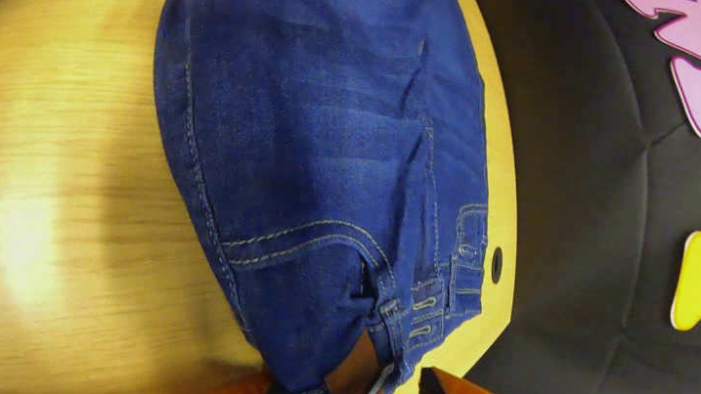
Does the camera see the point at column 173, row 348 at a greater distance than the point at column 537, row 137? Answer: No
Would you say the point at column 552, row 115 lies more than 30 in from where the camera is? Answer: No
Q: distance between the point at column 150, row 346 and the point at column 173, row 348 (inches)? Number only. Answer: 0.4
